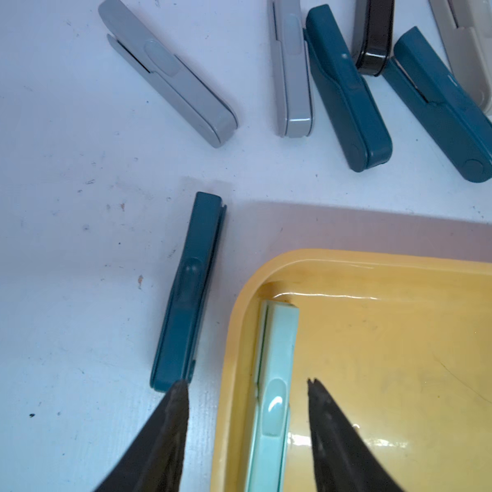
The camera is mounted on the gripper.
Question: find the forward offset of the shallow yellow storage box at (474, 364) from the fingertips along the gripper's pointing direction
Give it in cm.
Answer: Roughly 9.9cm ahead of the tips.

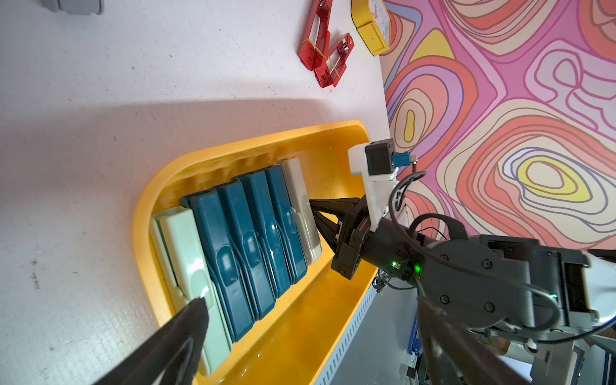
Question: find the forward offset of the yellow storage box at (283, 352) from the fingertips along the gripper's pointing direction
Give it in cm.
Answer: Roughly 8.3cm ahead of the tips.

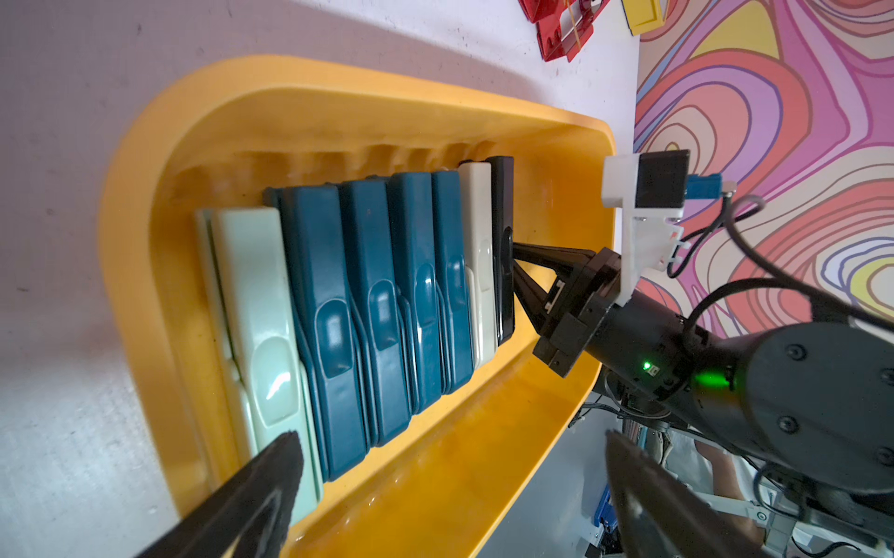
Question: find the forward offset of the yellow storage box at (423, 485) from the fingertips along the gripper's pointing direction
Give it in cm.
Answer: Roughly 7.3cm ahead of the tips.

